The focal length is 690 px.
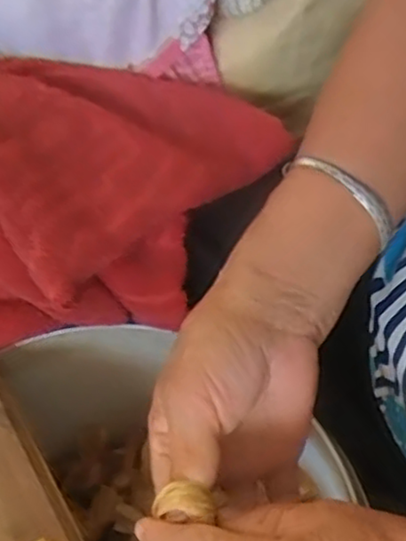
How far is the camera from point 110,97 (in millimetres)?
418

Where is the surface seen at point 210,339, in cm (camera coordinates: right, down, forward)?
(0.4, 3.2, 30.5)

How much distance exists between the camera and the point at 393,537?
0.835ft

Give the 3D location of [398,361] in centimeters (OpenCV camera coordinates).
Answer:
(10.0, 4.7, 34.0)

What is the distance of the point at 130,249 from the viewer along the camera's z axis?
39.0cm

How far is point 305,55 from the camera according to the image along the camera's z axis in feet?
1.48

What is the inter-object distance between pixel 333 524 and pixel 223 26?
29.4cm

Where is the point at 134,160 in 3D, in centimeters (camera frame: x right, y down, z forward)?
(-3.6, -5.8, 40.1)

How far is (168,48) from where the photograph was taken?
16.81 inches

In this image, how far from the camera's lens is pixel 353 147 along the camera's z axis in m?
0.35

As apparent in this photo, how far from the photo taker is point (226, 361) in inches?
12.00

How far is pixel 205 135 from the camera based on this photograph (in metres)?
0.42

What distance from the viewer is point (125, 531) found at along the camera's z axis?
1.523 ft
